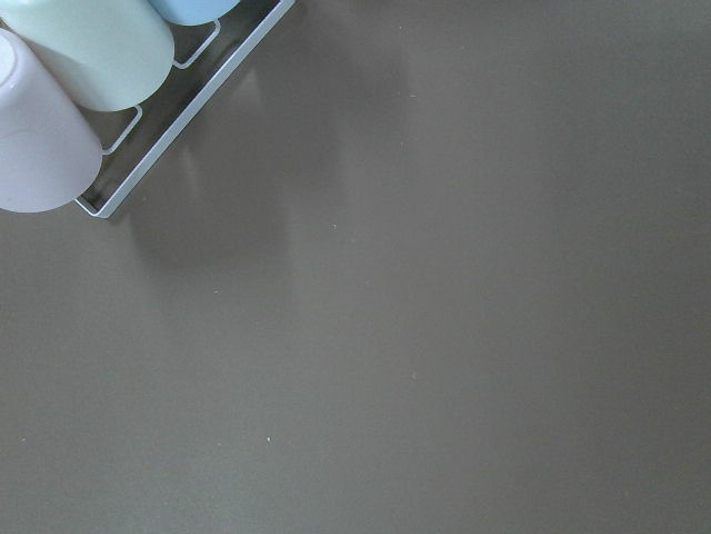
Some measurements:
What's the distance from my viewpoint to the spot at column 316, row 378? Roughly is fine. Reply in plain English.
Close to 39cm.
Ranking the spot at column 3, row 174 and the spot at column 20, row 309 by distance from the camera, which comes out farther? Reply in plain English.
The spot at column 20, row 309, I'd say.
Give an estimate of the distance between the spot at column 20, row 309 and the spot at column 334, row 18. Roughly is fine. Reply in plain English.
approx 34cm
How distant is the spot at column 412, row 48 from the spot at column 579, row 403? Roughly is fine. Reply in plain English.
Around 28cm, point to point.
